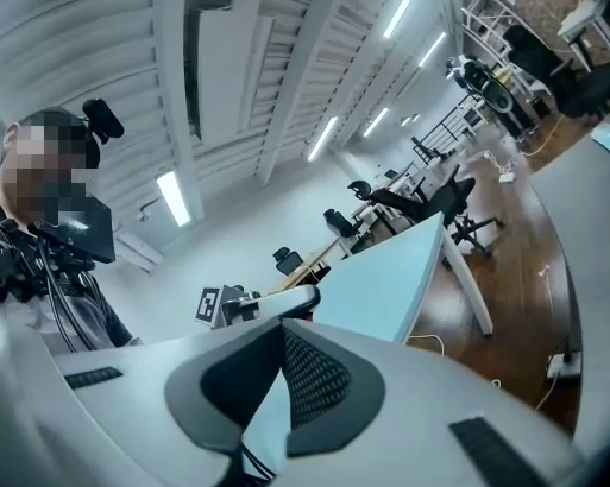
- point (x=143, y=278) vs point (x=325, y=221) farther: Point (x=325, y=221).
- point (x=222, y=119) distance from lens: 5.0 feet.
- far object point (x=152, y=321) vs point (x=256, y=206): Point (x=256, y=206).
- point (x=365, y=328) depth estimate: 1.5 feet.
- distance from point (x=143, y=278) to point (x=256, y=206): 8.7 feet.
